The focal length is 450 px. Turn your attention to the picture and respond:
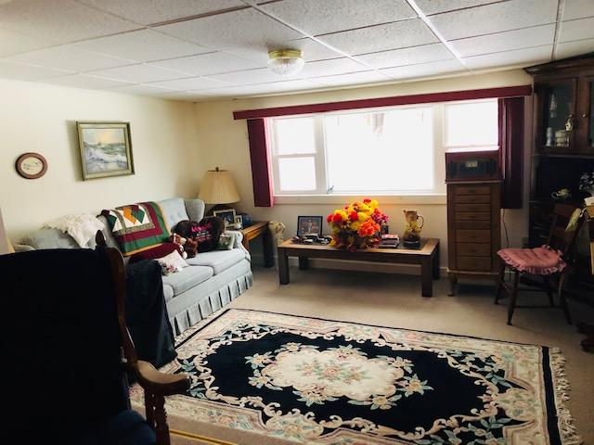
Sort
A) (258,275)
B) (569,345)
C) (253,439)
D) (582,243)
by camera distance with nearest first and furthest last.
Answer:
1. (253,439)
2. (569,345)
3. (582,243)
4. (258,275)

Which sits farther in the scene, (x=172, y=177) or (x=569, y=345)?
(x=172, y=177)

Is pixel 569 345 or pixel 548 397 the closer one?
pixel 548 397

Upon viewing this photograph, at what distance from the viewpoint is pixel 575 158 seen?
377cm

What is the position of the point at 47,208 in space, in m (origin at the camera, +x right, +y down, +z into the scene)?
(-2.11, -0.12, 3.83)

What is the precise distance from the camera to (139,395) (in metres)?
2.80

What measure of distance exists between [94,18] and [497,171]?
3.29 m

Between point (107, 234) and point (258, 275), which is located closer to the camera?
point (107, 234)

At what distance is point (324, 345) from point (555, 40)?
2.61m

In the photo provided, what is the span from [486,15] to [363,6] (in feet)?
2.33

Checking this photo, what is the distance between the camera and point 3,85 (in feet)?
11.4

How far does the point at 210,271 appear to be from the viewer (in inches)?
160

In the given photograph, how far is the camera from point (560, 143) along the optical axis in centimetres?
376

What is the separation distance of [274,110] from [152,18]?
121 inches

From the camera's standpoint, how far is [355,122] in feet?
16.6

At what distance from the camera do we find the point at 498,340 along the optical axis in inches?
126

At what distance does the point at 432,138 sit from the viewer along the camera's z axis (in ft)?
15.3

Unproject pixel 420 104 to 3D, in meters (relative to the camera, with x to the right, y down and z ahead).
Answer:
(1.25, -1.20, 4.57)

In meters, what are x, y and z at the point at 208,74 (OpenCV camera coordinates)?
(-0.71, -1.19, 3.63)

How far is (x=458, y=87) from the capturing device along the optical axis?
439cm

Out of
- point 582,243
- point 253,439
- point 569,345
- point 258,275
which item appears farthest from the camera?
point 258,275

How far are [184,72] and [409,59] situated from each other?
173 centimetres

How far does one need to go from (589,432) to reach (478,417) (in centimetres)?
50
